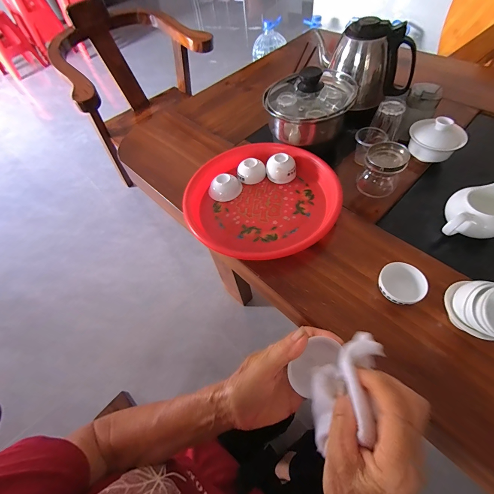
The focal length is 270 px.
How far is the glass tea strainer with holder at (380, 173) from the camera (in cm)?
43.8
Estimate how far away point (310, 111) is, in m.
0.439
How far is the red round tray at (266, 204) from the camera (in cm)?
45.4
